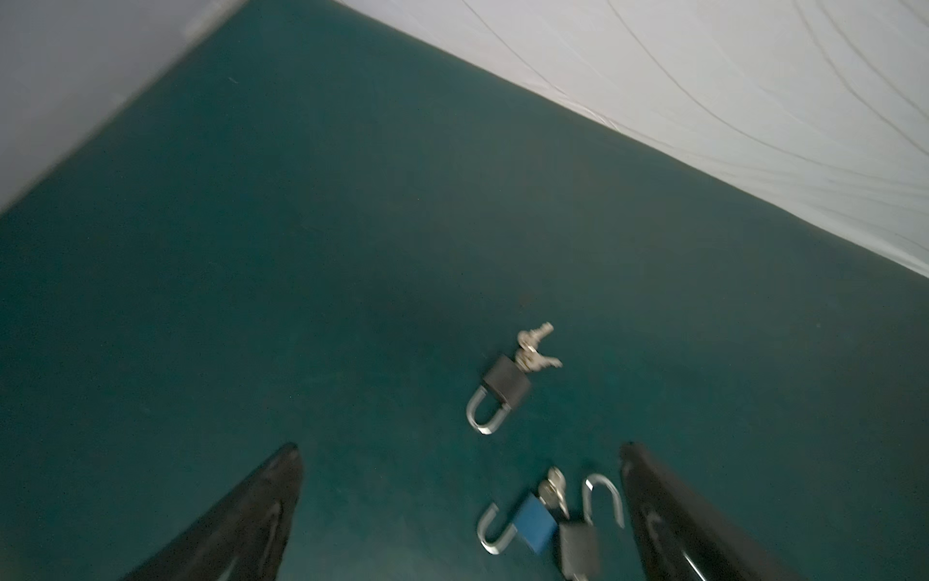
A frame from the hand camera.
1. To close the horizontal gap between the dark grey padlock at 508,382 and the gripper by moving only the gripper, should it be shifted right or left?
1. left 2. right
2
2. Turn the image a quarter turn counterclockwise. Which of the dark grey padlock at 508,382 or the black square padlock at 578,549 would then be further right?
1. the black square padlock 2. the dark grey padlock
1
